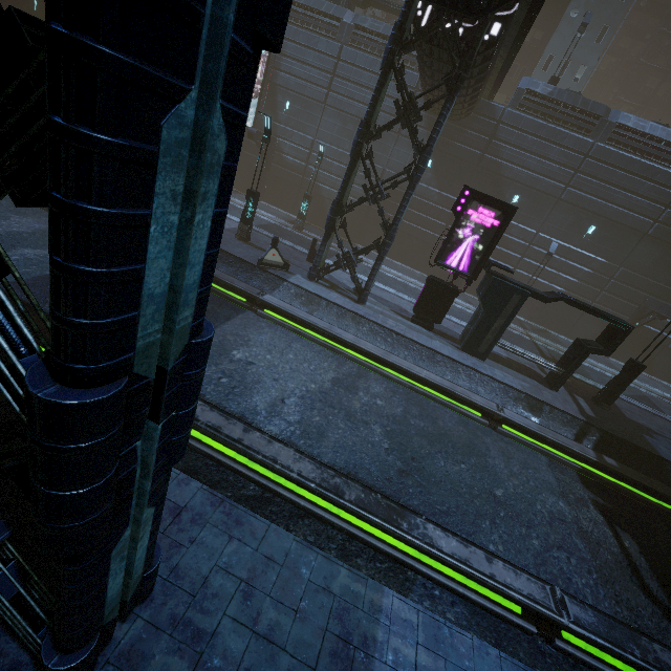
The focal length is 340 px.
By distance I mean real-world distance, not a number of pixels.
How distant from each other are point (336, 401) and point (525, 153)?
22730 mm

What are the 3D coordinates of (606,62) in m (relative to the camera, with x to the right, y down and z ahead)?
(37.89, -38.18, 46.91)

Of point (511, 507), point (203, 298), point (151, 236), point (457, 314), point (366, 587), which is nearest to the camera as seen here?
point (151, 236)

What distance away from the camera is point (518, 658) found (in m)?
5.53

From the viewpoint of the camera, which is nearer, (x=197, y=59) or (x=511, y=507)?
(x=197, y=59)

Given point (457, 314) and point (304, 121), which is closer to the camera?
point (457, 314)

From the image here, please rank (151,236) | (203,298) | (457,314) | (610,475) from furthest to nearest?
(457,314), (610,475), (203,298), (151,236)

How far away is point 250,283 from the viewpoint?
14.6 meters

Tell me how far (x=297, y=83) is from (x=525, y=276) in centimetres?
2224

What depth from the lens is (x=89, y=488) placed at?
1881 mm

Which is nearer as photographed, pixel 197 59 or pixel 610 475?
pixel 197 59

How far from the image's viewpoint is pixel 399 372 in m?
12.8

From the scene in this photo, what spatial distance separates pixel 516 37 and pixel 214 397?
61.2 feet

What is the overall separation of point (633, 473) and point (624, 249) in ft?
59.9

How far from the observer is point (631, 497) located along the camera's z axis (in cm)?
1167

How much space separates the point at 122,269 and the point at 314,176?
28233 mm

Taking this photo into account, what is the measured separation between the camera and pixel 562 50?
30688 mm

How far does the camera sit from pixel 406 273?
24891 mm

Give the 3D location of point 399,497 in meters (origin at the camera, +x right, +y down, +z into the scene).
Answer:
(1.54, 3.87, 8.02)

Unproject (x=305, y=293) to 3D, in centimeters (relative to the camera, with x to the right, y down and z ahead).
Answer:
(-130, -185, 1459)

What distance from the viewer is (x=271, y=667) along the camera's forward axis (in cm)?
382

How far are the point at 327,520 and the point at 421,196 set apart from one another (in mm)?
24244

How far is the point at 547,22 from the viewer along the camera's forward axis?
3353 centimetres
